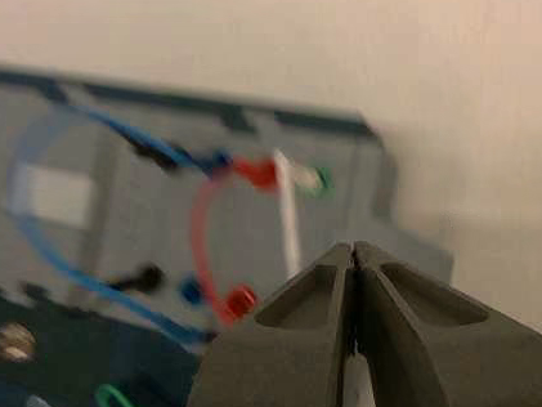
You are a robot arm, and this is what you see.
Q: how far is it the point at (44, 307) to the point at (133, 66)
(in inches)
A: My estimate is 5.4 in.
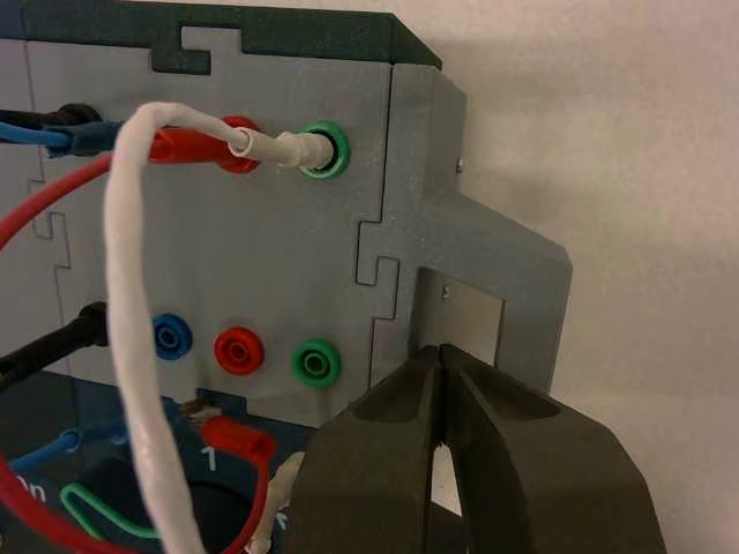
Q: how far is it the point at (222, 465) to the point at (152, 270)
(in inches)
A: My estimate is 2.5 in.
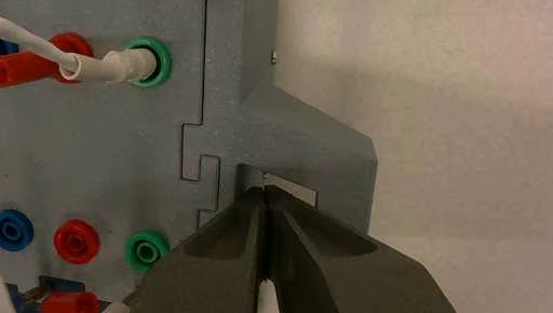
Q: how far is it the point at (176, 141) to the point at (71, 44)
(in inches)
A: My estimate is 1.5 in.
